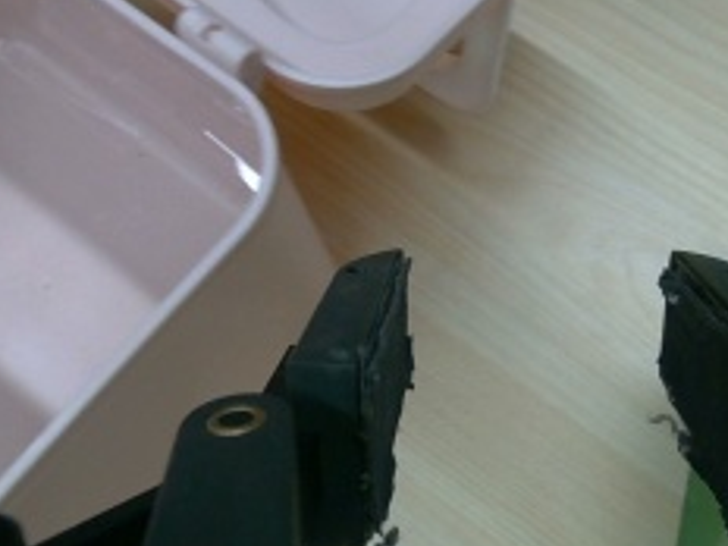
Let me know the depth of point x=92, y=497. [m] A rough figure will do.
0.18 metres
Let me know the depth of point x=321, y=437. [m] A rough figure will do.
0.08 metres
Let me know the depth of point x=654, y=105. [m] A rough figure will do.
0.28 metres
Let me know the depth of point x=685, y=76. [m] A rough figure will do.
0.28 metres
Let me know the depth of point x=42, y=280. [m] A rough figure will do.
0.29 metres
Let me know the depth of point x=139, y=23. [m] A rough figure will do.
0.17 metres
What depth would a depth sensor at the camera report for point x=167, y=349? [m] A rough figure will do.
0.16 metres
